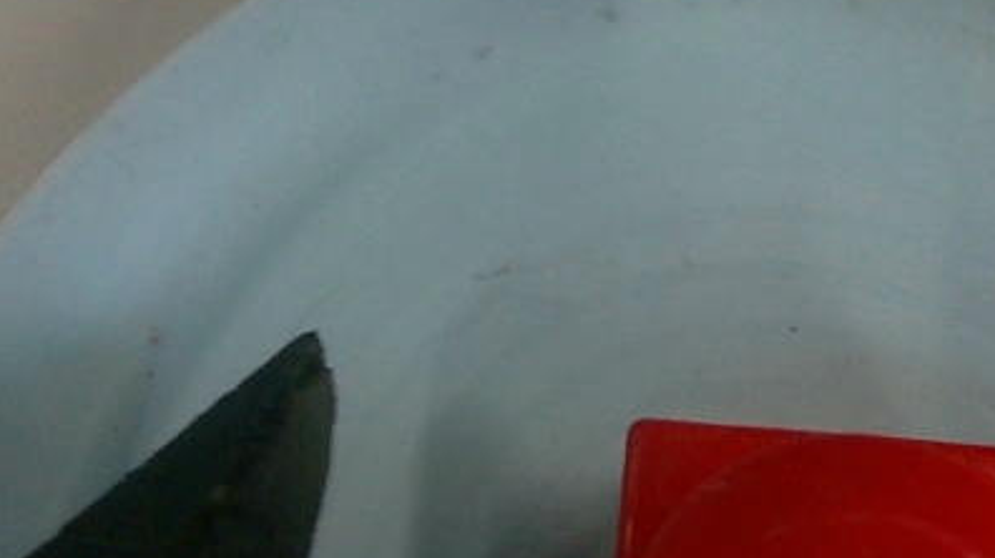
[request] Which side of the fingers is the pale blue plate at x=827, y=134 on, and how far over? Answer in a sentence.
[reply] The side offset from the fingertips to the pale blue plate at x=827, y=134 works out to 1.6 cm right.
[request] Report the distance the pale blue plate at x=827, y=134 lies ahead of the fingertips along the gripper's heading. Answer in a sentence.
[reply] Projected onto the approach axis, the distance from the fingertips to the pale blue plate at x=827, y=134 comes to 3.0 cm.
